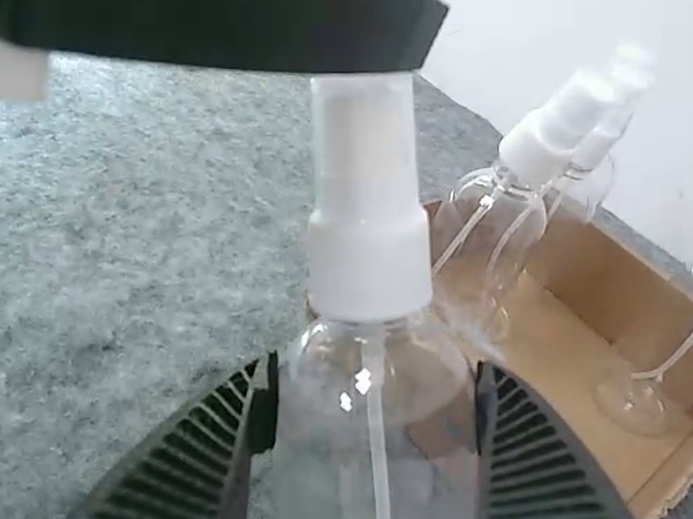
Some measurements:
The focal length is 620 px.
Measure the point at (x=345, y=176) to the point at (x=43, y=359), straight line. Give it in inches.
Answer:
6.7 in
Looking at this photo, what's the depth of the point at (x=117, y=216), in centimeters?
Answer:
29.6 cm
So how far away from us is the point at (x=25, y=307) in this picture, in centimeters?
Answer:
24.6 cm
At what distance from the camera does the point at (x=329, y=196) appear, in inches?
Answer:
4.3 in
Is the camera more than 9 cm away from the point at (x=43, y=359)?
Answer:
yep
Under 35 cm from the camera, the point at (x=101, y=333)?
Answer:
yep
